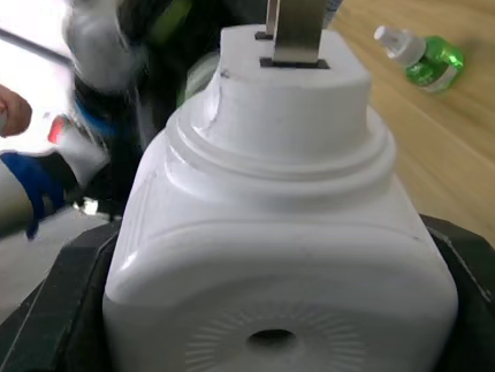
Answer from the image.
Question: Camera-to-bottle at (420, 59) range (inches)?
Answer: Approx. 15.6 inches.

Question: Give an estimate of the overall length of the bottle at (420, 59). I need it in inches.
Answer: Approx. 3.2 inches.

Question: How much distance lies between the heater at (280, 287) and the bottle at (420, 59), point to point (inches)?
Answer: Approx. 15.4 inches.

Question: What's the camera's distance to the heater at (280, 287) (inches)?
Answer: Approx. 2.5 inches.

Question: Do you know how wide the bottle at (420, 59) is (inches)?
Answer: Approx. 1.4 inches.

